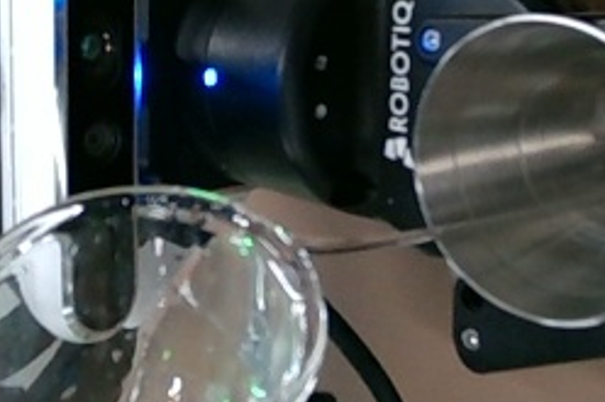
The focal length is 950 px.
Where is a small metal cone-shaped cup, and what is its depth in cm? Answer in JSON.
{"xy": [552, 144], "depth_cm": 17.9}
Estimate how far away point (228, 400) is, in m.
0.14
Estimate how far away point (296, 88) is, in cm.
21.3
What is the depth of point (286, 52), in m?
0.21
